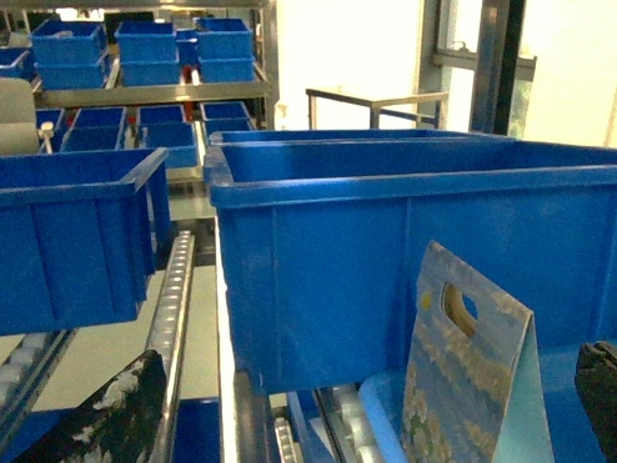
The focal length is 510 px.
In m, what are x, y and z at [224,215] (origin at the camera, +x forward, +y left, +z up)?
(0.358, 0.060, 0.011)

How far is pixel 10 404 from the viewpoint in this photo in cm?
47.1

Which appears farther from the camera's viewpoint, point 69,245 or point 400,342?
point 69,245

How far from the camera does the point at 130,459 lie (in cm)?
8.4

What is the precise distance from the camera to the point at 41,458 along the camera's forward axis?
2.72 inches

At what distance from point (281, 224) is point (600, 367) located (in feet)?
0.889

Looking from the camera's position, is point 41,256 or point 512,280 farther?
point 41,256

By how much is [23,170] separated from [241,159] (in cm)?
48.2

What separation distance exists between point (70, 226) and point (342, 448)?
38.3 cm

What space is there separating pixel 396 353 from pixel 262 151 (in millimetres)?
368

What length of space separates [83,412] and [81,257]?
1.779ft

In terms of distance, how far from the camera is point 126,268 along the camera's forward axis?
0.593 meters

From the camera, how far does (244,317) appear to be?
37.6cm

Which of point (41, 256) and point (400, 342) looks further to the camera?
point (41, 256)

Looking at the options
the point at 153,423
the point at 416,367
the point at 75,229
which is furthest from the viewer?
the point at 75,229

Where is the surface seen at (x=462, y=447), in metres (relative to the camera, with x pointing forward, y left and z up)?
(0.254, -0.081, -0.114)

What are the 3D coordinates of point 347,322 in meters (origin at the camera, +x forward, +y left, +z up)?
(0.385, -0.030, -0.071)

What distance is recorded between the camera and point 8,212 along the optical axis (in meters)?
0.543

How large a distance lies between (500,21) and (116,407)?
0.922 m

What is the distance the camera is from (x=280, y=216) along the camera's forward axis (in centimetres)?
34.8

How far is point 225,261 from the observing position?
36.8 centimetres

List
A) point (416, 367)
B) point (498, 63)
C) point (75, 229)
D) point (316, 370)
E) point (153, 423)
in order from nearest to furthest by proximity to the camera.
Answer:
1. point (153, 423)
2. point (416, 367)
3. point (316, 370)
4. point (75, 229)
5. point (498, 63)

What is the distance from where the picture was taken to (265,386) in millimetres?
387
